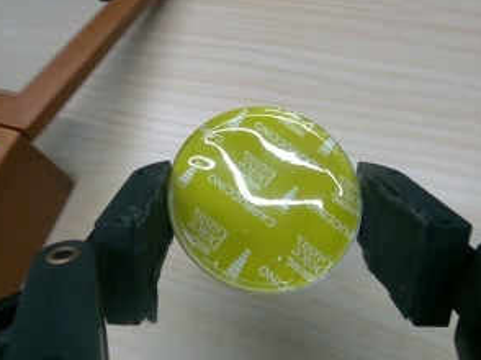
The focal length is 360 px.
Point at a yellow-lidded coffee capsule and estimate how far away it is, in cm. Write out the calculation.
Pixel: (264, 203)
Opposite edges: (171, 189), (361, 210)
Size in the image = sqrt((361 - 171)^2 + (210 - 189)^2) = 191 px
Physical size: about 4.6 cm
Distance = focal length * physical size / size in the image = 360 * 4.6 / 191 = 8.7 cm
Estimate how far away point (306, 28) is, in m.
0.232
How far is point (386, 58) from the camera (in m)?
0.214
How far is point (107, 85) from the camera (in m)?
0.224
